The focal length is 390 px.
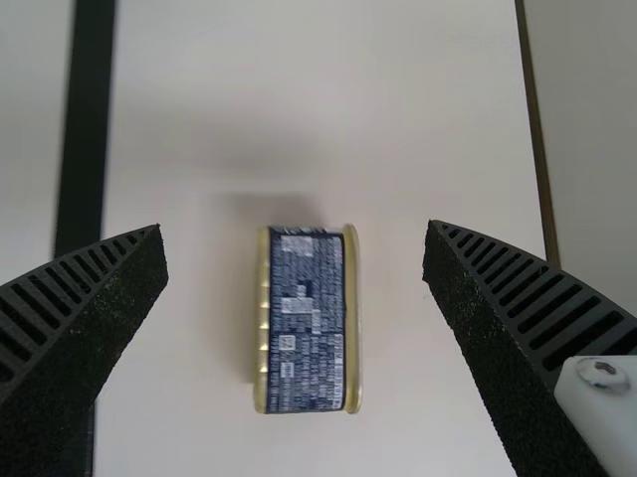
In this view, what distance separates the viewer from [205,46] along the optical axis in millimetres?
257

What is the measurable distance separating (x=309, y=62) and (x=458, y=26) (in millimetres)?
135

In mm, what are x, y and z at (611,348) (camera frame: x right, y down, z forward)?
(50, 19, 67)

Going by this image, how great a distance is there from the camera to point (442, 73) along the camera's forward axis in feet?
0.996

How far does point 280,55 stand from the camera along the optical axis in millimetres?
270

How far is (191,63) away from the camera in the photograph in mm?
253

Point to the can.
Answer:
(308, 323)

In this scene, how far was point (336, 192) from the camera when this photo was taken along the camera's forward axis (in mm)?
266

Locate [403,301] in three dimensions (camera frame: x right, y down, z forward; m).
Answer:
(0.058, 0.043, 0.267)

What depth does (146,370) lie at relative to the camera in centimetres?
22.2

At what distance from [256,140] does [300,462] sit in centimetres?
20.5

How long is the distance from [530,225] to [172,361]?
10.86 inches

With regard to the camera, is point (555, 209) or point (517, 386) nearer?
point (517, 386)

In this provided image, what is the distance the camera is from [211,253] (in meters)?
0.240

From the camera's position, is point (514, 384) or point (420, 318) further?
point (420, 318)

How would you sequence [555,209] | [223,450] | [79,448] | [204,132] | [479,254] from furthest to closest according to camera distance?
[555,209], [204,132], [223,450], [79,448], [479,254]

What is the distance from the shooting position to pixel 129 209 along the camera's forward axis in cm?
23.1

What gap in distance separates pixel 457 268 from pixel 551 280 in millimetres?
22
